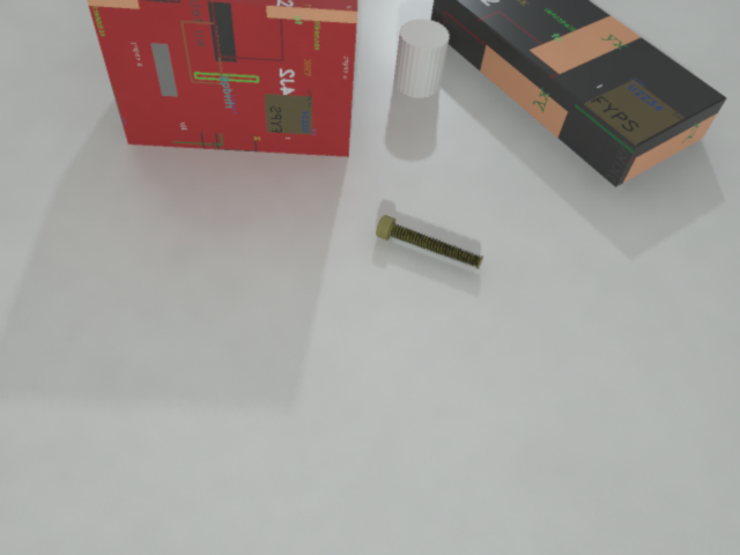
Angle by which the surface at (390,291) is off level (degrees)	0
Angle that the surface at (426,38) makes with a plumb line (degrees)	90
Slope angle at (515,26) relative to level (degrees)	0
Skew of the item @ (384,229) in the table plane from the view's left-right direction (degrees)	23
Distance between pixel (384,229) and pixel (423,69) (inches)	4
